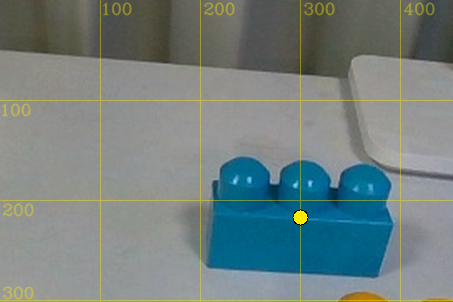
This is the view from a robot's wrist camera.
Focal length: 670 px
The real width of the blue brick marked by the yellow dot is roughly 6.3 cm.
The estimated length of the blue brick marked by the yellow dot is 9.7 cm.
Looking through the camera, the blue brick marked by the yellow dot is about 35.0 cm away.
